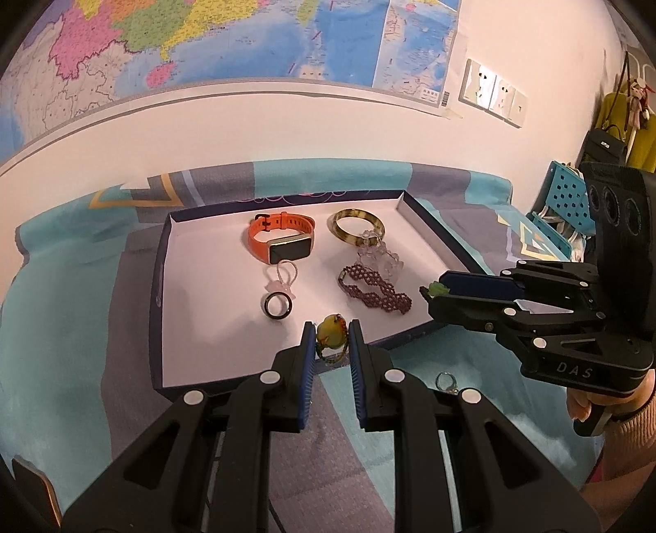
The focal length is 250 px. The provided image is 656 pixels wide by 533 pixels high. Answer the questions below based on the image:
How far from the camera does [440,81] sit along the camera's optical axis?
0.993 feet

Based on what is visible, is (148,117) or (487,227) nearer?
(148,117)

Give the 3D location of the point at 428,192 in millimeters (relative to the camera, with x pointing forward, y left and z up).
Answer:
(429, -183, 134)

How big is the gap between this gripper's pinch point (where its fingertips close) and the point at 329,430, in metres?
0.073

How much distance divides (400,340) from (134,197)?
13.44 inches

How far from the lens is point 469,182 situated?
457 millimetres

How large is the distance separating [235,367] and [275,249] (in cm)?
10.8

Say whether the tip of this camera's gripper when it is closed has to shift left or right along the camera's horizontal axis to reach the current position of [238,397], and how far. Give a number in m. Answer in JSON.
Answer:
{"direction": "left", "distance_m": 0.028}

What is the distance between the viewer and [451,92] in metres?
0.322

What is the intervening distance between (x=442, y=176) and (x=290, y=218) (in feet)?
1.047

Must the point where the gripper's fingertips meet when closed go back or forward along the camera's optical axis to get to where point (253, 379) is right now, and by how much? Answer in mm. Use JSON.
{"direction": "back", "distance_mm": 55}

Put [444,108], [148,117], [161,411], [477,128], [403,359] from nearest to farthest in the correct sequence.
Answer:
[161,411]
[403,359]
[148,117]
[444,108]
[477,128]

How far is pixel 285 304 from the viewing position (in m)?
0.202

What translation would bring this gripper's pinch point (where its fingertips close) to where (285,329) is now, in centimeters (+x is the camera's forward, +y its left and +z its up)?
(5.6, 3.4, -1.5)

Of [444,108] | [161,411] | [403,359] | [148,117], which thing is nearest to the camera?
[161,411]

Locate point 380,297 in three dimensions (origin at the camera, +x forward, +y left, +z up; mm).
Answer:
(222, -45, -30)

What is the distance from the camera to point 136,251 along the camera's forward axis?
21.3 centimetres

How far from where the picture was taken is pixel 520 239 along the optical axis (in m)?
0.360

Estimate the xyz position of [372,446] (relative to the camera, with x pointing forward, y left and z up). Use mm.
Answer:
(132, -27, -119)

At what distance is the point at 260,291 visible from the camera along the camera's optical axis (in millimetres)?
207

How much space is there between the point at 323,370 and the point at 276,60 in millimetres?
328

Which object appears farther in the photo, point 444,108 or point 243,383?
point 444,108

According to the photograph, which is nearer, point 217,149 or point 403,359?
point 403,359

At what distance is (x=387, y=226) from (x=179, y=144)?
0.936 ft

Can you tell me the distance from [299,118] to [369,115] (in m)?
0.103

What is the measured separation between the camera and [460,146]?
0.408 meters

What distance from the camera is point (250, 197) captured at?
31.6 centimetres
